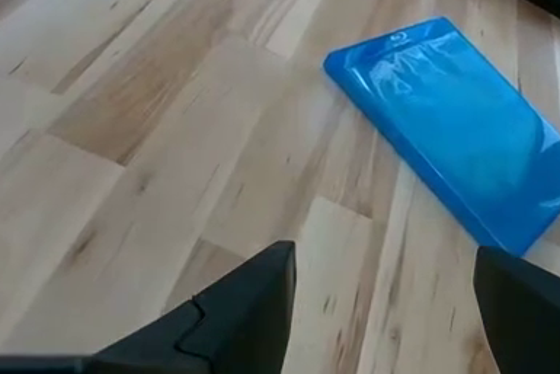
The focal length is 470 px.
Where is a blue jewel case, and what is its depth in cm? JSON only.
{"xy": [458, 130], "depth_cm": 31.7}
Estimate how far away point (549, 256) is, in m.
0.302
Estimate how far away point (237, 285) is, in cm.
8.0
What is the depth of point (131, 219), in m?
0.208
